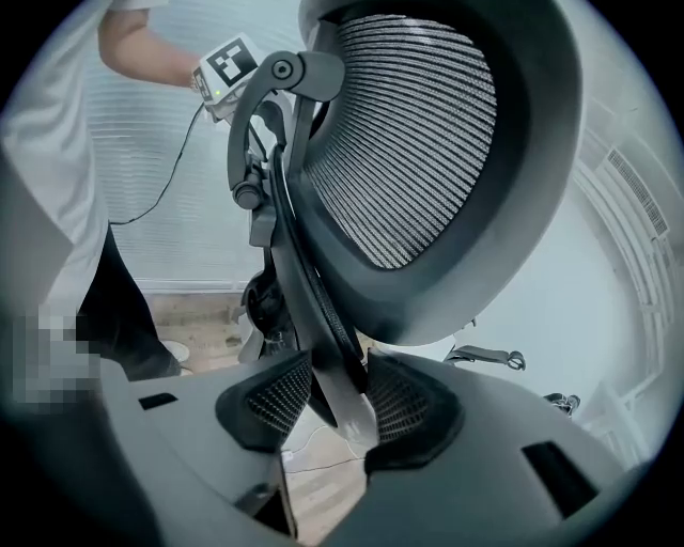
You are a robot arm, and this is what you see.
Q: Taking pixel (203, 353) as the closer one, how much farther is pixel (216, 328)? [inches]
A: 4.5 in
Q: From where this photo was taken, how far away is pixel (213, 361)? [inches]
A: 25.9 in
Q: At what distance from the camera does pixel (236, 300) appear? [inches]
A: 36.0 in
